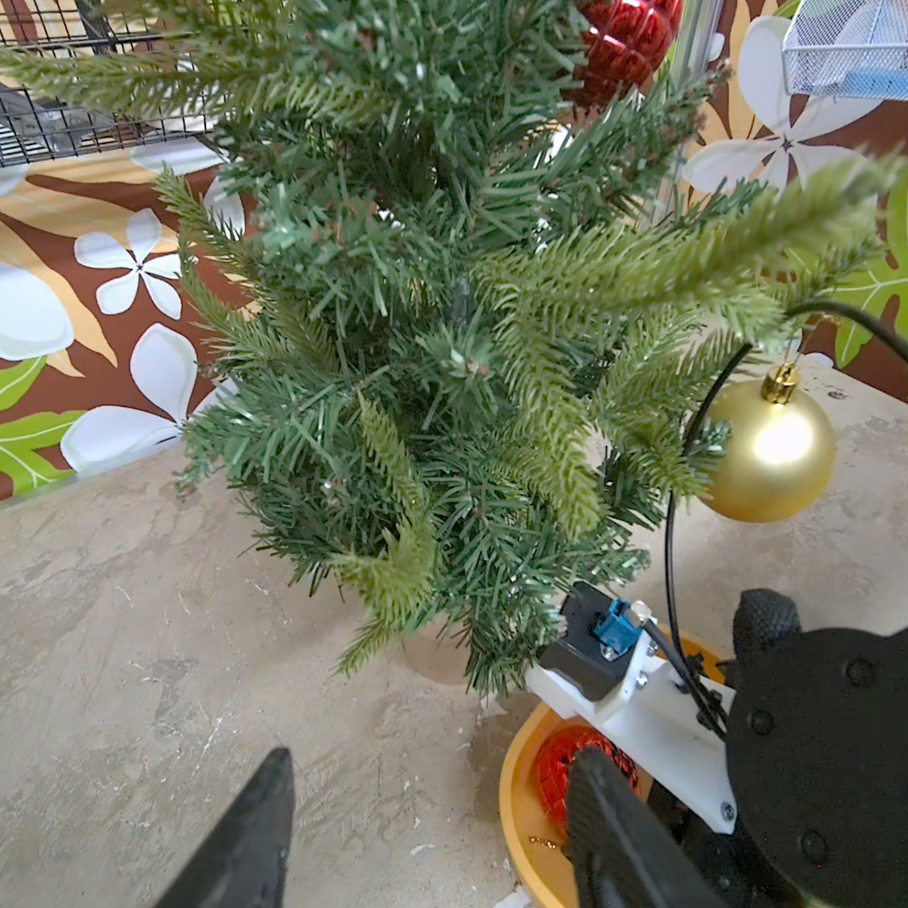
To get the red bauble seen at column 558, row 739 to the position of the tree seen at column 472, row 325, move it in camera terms 5.6 cm left, 18.6 cm up and 11.5 cm back.
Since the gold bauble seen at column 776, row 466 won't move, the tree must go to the right in the image to meet it.
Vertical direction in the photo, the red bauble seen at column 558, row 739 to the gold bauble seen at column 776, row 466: up.
